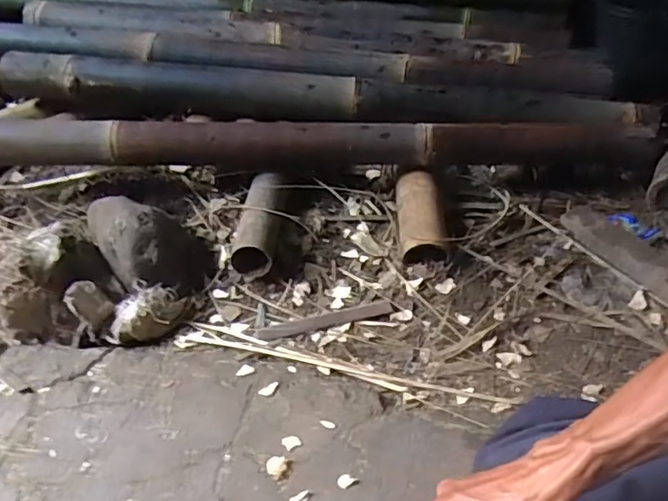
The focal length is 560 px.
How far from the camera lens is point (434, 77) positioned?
40.09 inches

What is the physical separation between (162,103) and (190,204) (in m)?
0.24

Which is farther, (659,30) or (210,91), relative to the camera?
(659,30)

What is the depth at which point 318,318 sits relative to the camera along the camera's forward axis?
81.5 centimetres

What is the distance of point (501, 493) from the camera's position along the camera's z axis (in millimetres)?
371

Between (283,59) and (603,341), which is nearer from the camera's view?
(603,341)

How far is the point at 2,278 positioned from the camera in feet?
2.52

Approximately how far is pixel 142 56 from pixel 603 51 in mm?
930

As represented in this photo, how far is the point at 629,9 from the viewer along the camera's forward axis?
1126 millimetres

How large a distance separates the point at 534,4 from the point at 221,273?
0.89 metres

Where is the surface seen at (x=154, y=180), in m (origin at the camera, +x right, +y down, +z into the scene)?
(-0.313, -0.123, 0.992)

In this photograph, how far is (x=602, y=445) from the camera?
0.34m

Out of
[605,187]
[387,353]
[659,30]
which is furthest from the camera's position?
[659,30]

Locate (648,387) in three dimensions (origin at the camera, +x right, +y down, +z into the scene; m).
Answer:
(0.200, 0.087, 0.343)

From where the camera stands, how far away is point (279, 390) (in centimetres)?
70.5

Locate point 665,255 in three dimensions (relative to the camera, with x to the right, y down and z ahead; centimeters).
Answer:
(53.4, 0.7, 86.9)

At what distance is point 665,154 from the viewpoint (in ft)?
3.02

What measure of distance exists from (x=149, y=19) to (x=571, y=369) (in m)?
1.03

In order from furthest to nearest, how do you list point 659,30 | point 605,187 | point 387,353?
point 659,30 → point 605,187 → point 387,353

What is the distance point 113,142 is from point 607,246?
2.616 feet

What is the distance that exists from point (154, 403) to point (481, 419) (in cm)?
40.4

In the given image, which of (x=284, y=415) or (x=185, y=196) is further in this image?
(x=185, y=196)

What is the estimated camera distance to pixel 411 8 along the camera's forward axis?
1194 millimetres
